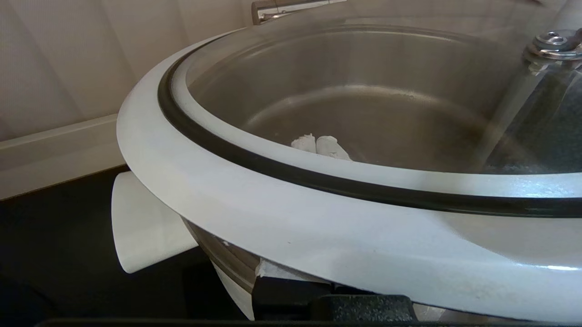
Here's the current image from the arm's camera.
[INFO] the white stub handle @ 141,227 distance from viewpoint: 7.0 inches
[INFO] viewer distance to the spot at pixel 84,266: 10.2 inches
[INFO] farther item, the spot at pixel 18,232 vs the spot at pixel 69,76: The spot at pixel 69,76
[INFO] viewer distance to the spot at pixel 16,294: 9.6 inches
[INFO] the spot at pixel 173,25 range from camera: 13.5 inches
